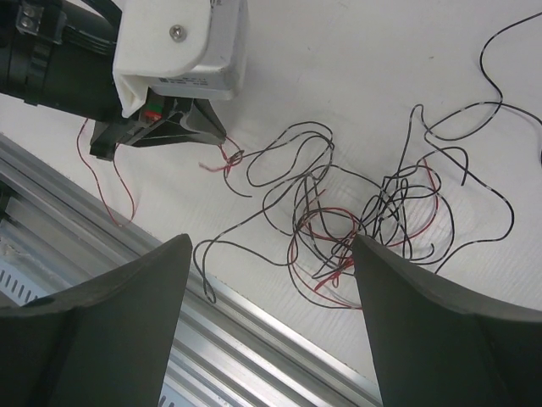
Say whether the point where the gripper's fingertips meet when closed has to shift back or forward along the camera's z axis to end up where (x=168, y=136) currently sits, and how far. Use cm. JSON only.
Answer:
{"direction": "forward", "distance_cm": 10.5}

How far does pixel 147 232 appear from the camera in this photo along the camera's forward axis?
0.339 meters

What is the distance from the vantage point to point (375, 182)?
0.288 metres

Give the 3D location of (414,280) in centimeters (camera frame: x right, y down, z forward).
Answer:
(4.0, 2.2, 9.3)

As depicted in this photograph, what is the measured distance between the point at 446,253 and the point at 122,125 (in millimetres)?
267

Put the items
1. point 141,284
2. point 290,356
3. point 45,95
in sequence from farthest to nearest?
point 290,356
point 45,95
point 141,284

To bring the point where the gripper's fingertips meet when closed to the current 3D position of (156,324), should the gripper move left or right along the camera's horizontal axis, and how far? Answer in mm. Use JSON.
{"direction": "left", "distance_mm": 38}

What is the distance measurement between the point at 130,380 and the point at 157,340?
0.064ft

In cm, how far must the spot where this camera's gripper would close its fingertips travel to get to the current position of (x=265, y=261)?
16.8

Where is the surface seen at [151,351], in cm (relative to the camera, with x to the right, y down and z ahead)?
(-3.9, 4.7, 10.2)

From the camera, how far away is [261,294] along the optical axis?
0.316 m

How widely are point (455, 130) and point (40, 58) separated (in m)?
0.288

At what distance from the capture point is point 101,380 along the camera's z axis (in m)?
0.074

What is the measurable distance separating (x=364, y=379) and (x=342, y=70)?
0.280 m

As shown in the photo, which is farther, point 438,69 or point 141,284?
point 438,69

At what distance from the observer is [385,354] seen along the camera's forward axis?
0.355ft

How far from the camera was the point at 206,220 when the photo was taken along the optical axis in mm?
324

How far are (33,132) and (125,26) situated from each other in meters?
0.320

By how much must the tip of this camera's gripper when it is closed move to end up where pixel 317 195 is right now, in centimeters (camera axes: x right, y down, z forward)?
(4.0, -2.5, 15.0)

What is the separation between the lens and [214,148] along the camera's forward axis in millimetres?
318

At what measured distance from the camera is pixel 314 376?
0.309 metres

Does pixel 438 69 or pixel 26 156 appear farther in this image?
pixel 26 156

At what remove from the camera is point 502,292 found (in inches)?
10.68

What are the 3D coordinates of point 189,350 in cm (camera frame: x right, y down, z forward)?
(-8.7, 15.0, 33.2)

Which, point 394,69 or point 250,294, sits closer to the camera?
point 394,69

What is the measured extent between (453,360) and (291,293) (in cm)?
24.8

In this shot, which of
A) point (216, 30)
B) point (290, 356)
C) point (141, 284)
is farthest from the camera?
point (290, 356)
